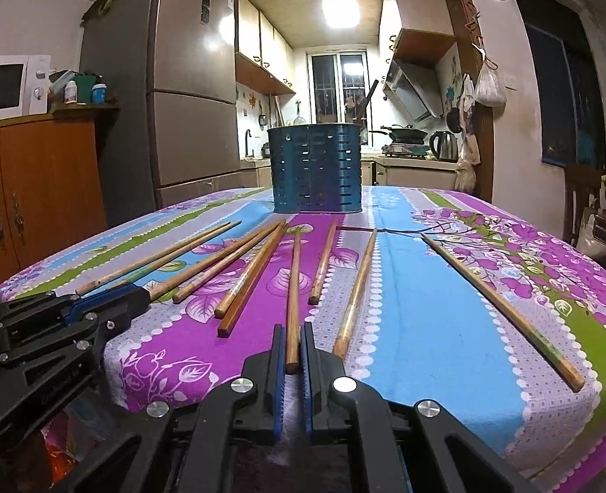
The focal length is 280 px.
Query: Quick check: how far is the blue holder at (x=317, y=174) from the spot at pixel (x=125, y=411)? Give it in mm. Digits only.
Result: 386
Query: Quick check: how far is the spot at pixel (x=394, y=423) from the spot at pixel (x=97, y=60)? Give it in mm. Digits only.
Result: 1470
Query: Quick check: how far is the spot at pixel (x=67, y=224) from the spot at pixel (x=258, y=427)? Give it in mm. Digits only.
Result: 990
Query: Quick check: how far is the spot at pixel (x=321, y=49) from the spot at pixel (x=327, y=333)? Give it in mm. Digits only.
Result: 3863
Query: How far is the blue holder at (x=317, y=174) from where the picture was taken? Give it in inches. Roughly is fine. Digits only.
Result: 16
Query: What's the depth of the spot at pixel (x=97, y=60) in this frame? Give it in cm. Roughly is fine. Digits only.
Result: 75
